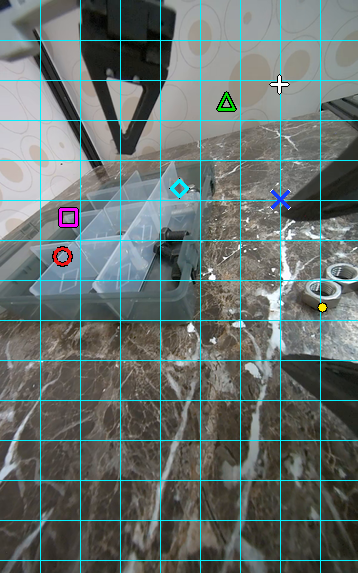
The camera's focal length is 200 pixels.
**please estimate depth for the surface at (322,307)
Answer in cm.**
16.1 cm

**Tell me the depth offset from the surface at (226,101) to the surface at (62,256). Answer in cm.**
-39.3 cm

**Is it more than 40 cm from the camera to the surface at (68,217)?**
No

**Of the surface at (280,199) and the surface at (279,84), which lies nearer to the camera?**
The surface at (280,199)

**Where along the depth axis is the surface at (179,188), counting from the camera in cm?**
29.9 cm

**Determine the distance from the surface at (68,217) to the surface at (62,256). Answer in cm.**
11.1 cm

